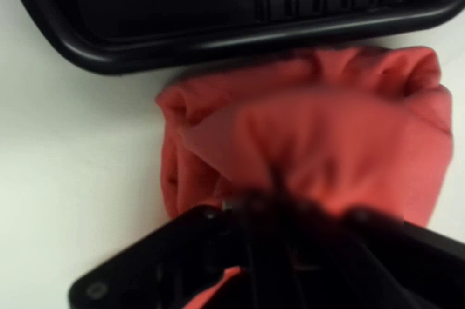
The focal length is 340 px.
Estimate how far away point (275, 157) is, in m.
0.139
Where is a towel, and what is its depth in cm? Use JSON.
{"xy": [366, 143], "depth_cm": 14.5}
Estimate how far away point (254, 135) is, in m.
0.143
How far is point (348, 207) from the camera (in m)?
0.124
